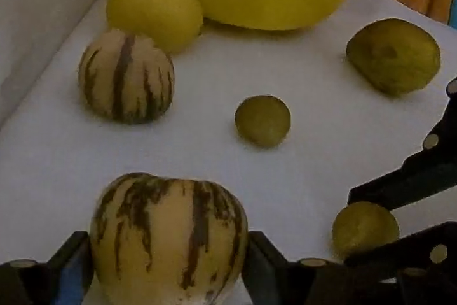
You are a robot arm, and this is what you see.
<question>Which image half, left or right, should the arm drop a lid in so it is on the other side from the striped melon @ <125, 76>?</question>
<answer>right</answer>
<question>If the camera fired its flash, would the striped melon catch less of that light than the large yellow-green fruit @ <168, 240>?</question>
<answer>yes</answer>
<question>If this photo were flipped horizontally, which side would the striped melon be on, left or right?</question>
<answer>right</answer>
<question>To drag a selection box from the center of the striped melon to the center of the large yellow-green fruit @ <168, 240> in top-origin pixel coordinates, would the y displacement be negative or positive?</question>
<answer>positive</answer>
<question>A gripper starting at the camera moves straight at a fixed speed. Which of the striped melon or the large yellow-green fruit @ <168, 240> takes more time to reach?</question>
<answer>the striped melon</answer>
